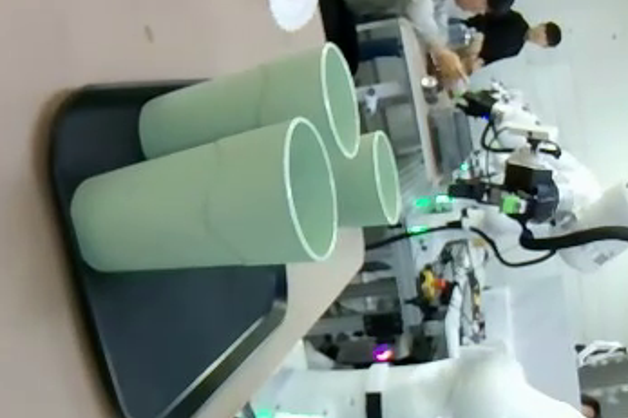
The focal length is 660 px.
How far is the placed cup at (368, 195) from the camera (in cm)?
58.2
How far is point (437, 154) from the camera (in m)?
2.385
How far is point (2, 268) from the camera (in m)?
0.355
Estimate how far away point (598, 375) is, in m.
4.984
